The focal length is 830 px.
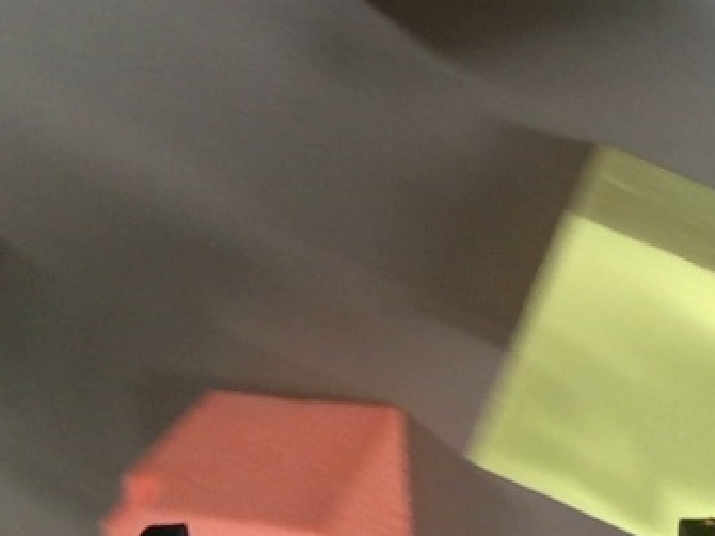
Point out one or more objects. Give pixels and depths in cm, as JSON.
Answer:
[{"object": "yellow cube", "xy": [679, 379], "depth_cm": 14.7}]

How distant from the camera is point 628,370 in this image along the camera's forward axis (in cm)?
15.0

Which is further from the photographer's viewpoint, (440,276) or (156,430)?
(156,430)

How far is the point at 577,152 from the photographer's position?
0.664 ft

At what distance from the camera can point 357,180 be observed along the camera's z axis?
22.8 cm

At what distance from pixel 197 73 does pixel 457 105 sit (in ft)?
0.244

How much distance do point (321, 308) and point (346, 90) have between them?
0.065 metres

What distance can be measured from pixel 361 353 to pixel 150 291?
7.0cm

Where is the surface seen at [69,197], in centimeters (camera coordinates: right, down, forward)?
(-8.6, -2.2, 26.7)

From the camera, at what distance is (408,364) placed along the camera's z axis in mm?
244

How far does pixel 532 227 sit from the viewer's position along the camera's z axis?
8.43 inches

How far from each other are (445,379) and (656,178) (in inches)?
3.51

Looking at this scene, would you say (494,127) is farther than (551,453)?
Yes

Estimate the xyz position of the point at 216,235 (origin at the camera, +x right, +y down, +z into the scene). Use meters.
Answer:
(-0.040, -0.010, 0.252)

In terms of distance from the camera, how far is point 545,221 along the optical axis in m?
0.212

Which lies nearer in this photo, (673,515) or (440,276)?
(673,515)

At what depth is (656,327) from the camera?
14.5 cm

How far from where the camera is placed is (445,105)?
0.211 metres
